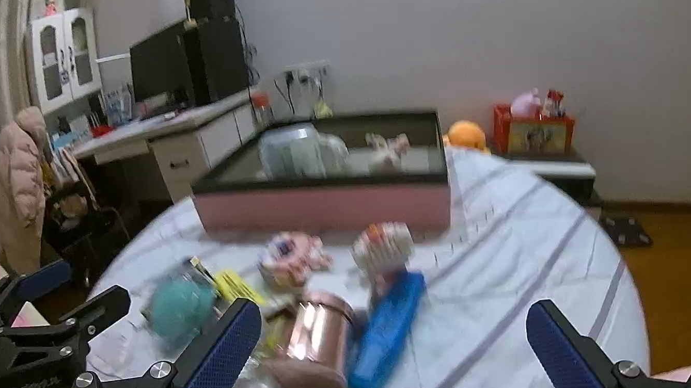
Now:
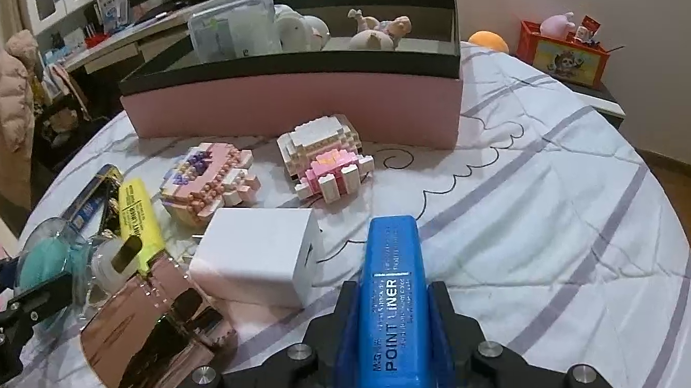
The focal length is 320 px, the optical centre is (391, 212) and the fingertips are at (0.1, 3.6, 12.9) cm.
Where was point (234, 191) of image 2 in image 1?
[316, 262]
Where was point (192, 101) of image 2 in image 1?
[262, 204]
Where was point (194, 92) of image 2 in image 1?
[264, 198]
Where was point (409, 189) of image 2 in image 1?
[425, 254]
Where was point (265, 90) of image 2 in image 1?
[322, 199]
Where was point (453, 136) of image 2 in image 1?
[447, 220]
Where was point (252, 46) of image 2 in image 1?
[307, 167]
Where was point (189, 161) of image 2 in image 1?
[276, 246]
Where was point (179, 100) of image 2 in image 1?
[251, 204]
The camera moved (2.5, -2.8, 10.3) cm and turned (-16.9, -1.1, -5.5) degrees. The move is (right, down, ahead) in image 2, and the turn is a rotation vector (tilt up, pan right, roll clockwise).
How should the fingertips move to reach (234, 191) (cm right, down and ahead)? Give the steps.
Same point in image 1: (316, 262)
Lens distortion: too large to triangulate
Depth ~ 14.7 cm
Right of the camera ~ -7.9 cm
Down from the camera ~ -1.1 cm
Offset = (right, down, depth) - fingertips = (-7.9, -1.1, 14.7) - (0.1, 3.6, 12.9) = (-8.0, -4.7, 1.8) cm
Between the fingers? no
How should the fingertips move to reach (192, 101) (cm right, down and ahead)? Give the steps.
Same point in image 1: (262, 204)
Lens distortion: too large to triangulate
Depth ~ 18.7 cm
Right of the camera ~ -14.3 cm
Down from the camera ~ -8.0 cm
Offset = (right, down, depth) - fingertips = (-14.3, -8.0, 18.7) - (0.1, 3.6, 12.9) = (-14.4, -11.6, 5.8) cm
Between the fingers? no
